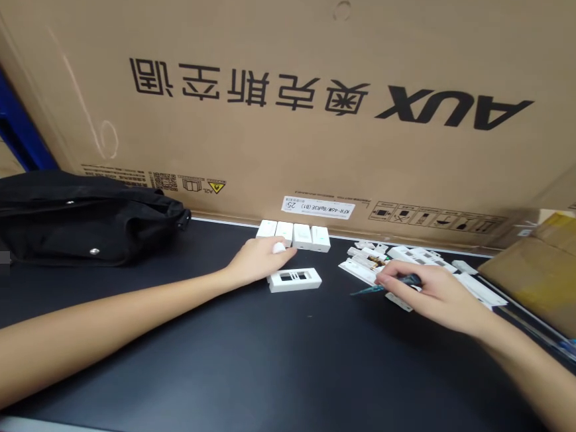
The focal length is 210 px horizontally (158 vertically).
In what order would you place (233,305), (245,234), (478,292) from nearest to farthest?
(233,305) → (478,292) → (245,234)

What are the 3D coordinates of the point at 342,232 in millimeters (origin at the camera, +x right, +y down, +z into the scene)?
(117, 48, 469)

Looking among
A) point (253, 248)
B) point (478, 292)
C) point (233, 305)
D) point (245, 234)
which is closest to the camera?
point (233, 305)

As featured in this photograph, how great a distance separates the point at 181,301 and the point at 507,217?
0.604 m

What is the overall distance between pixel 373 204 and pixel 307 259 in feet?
0.639

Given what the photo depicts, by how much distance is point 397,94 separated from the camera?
12.67 inches

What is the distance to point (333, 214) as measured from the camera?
451 mm

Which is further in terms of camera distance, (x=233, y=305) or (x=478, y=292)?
(x=478, y=292)

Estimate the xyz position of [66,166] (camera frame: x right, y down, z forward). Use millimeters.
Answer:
(-456, -136, 402)

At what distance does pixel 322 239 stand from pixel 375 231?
0.430 ft

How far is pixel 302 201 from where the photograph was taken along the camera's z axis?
434mm

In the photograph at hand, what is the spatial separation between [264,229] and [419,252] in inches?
12.49

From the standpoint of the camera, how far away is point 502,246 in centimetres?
49.6

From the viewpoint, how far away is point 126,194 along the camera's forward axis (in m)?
0.293

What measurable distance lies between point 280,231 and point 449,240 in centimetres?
37.0

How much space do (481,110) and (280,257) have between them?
0.393 metres

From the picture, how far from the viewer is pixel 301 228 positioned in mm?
453

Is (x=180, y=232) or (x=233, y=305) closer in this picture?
(x=233, y=305)

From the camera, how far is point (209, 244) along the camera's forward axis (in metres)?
0.443

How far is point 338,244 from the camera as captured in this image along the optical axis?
1.472 feet

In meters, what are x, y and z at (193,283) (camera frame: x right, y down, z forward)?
(-0.114, 0.108, 0.239)

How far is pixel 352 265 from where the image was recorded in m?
0.392

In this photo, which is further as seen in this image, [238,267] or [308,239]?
[308,239]
